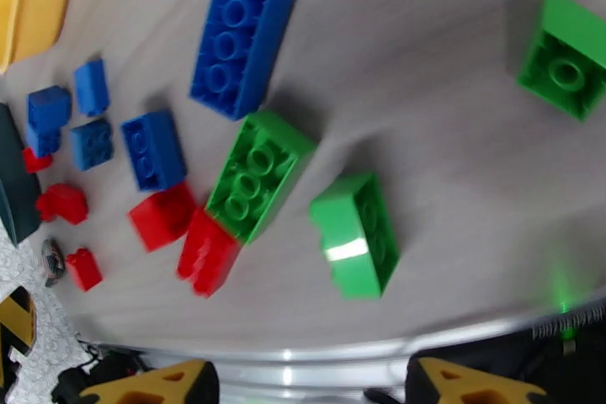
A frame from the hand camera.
Query: Pulling the green lego near (571, 65) to centre it in the picture: is the leading edge its left or right side?
Result: left
Query: Tapping the green brick near (270, 154) on its right side as the camera sees it: will that move the green brick near (270, 154) away from the green lego near (571, 65)?
Result: yes
